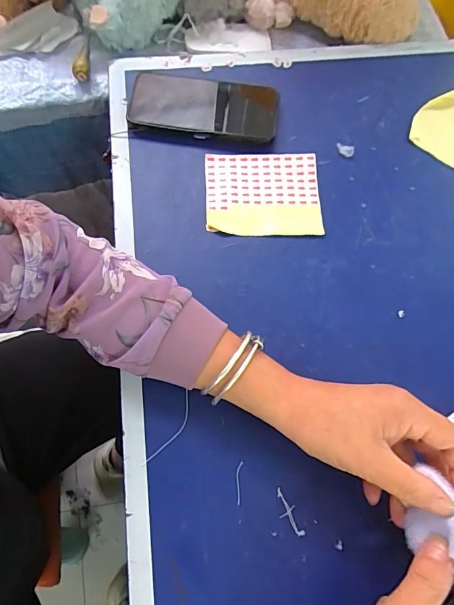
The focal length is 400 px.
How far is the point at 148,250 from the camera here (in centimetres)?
39.7

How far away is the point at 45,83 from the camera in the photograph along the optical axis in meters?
0.484

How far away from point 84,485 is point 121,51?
2.509 feet

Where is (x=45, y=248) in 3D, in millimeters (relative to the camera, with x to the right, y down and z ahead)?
(-144, -42, 301)

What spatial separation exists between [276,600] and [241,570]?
0.033 m

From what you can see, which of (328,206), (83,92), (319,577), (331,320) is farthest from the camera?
(83,92)

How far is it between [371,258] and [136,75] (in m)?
0.346

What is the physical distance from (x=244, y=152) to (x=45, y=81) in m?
0.268

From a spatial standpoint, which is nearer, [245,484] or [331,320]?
[245,484]

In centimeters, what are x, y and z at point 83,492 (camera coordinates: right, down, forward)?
(-29.9, 39.3, 76.8)

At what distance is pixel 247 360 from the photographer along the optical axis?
0.307 m

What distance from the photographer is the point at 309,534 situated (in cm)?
31.7

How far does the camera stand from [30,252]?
11.12 inches

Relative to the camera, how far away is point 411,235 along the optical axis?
437 mm

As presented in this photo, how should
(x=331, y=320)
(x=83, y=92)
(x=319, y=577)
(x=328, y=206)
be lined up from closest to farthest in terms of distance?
1. (x=319, y=577)
2. (x=331, y=320)
3. (x=328, y=206)
4. (x=83, y=92)

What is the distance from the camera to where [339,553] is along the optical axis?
1.030 ft

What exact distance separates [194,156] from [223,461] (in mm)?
319

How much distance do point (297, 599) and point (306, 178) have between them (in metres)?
0.394

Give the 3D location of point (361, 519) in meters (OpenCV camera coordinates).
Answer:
(0.108, 0.178, 0.325)

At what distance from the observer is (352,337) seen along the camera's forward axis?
1.266 feet

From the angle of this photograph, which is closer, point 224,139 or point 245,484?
point 245,484

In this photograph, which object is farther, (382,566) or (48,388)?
(48,388)

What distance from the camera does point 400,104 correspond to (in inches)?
19.52
